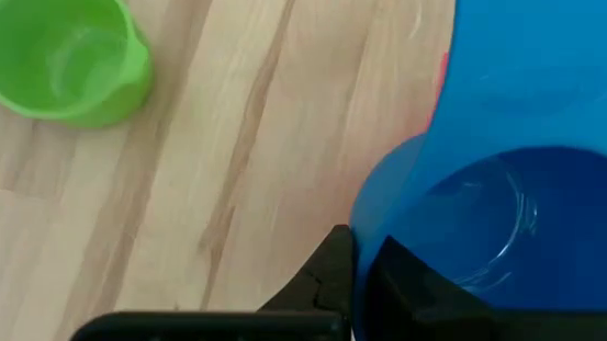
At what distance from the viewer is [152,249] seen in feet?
0.629

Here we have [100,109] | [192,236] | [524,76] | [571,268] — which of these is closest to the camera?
[524,76]

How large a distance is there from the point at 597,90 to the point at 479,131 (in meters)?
0.025

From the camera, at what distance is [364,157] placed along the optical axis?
19.7 cm

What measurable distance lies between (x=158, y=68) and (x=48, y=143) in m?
0.073

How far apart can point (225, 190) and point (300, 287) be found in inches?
5.40

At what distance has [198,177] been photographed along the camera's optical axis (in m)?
0.197

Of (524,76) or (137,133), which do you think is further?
(137,133)

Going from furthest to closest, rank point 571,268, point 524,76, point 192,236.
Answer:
point 192,236 → point 571,268 → point 524,76

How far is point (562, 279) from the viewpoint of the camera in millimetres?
112

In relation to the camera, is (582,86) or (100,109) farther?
(100,109)

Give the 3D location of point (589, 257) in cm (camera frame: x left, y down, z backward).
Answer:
(-8.8, 2.7, -10.5)

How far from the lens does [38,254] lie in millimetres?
192

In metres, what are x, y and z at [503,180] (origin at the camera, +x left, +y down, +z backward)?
(-0.074, 0.004, -0.128)

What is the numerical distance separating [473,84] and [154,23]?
19.7cm

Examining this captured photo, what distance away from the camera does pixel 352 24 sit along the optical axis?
0.680 ft

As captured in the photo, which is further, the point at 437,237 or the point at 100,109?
the point at 100,109

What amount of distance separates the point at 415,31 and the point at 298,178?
110 millimetres

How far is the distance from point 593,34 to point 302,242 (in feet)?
0.496

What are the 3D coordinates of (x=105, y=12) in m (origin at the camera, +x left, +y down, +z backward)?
(0.104, -0.083, -0.189)

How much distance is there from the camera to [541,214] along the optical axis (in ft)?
0.397

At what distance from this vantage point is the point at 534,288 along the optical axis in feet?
0.391

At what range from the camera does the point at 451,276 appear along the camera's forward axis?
0.131 meters
